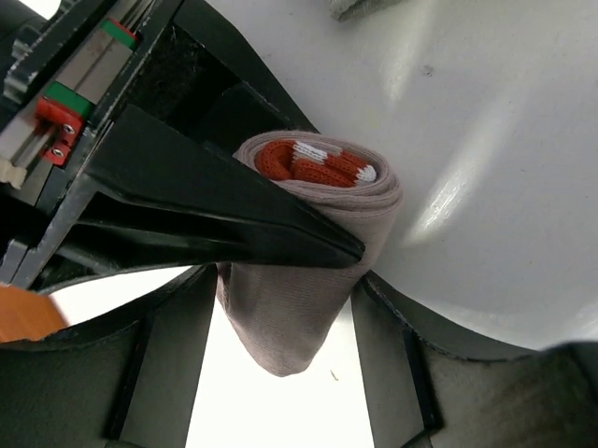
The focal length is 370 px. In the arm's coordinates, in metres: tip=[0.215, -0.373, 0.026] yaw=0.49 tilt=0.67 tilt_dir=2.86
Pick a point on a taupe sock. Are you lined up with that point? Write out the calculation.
Taupe sock: at (281, 308)
Where the gripper would land if lowered vertically: (283, 269)
Gap right in the picture ≈ 0.013 m
Gap up in the picture ≈ 0.000 m
Picture right, in the arm's axes = (cos(yaw), sin(yaw)) = (cos(0.49), sin(0.49)) = (0.882, 0.471)
Picture up, in the arm's axes = (-sin(yaw), cos(yaw)) = (-0.471, 0.882)
Move = gap right × picture right + gap up × picture up = 0.013 × (0.882, 0.471) + 0.000 × (-0.471, 0.882) = (0.011, 0.006) m
Goal = tip + move = (0.215, -0.373) + (0.011, 0.006) = (0.226, -0.367) m
Distance to move = √(0.011² + 0.006²) = 0.013 m
Lined up (within 0.02 m)? 0.013 < 0.02, so yes
